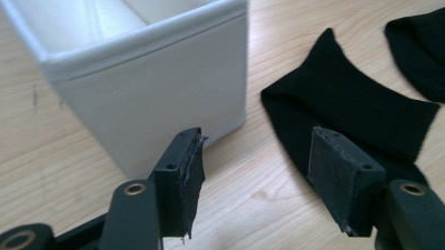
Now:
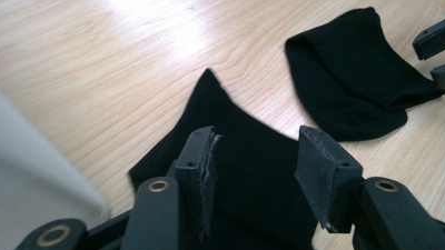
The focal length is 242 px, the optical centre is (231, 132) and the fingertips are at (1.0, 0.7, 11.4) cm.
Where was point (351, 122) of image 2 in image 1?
out of view
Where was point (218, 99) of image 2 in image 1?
[334, 55]
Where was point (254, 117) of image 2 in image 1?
[363, 72]
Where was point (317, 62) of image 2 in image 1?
[415, 43]
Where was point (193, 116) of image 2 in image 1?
[313, 61]
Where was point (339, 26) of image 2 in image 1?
[439, 17]
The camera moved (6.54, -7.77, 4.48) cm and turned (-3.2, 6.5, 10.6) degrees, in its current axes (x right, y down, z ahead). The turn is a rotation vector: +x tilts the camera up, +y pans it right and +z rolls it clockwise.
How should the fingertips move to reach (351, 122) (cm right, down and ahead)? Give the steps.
Match in image 1: out of view, so can't triangulate
Depth by eye ≈ 18.8 cm
Right of the camera = (x - centre x) * depth / focal length = (351 - 231) * 18.8 / 242 = 9.3 cm
Down from the camera = (y - centre y) * depth / focal length = (122 - 132) * 18.8 / 242 = -0.8 cm
Offset = (right, down, depth) - fingertips = (9.3, -0.8, 18.8) - (1.0, 0.7, 11.4) = (8.3, -1.5, 7.4) cm
Between the fingers? no
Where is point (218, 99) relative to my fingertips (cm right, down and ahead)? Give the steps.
Match in image 1: (334, 55)
Lens distortion: small
With the camera's turn undone = (334, 55) rotated by (3.2, -6.5, -10.6) degrees = (288, 28)
Disparity in y = 28 - 99 = -71 px
Pixels from centre = 28 - 132 = -104 px
Depth = (focal length * move down - pixels from centre * move ahead) / disparity = (242 * (-7.77) - (-104) * 4.48) / (-71) = (-1880.34 - (-465.92)) / (-71) = -1414.42 / (-71) = 19.9 cm
Right of the camera = (x - centre x) * depth / focal length = (218 - 231) * 19.9 / 242 = -1.1 cm
Down from the camera = (y - centre y) * depth / focal length = (99 - 132) * 19.9 / 242 = -2.7 cm
Offset = (right, down, depth) - fingertips = (-1.1, -2.7, 19.9) - (1.0, 0.7, 11.4) = (-2.1, -3.4, 8.5) cm
Between the fingers? no
